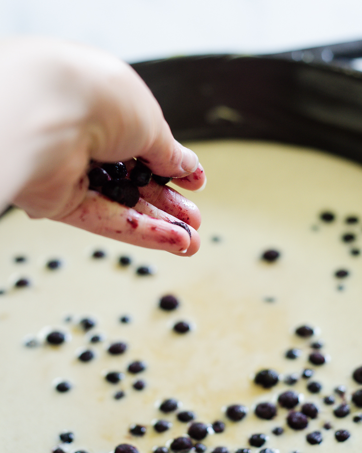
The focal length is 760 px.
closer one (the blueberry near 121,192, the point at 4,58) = The point at 4,58.
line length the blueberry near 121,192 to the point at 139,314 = 123 mm.
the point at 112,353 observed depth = 381 mm.
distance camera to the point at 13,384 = 371 mm.
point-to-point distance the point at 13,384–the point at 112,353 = 50 mm.
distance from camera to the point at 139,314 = 405 mm.
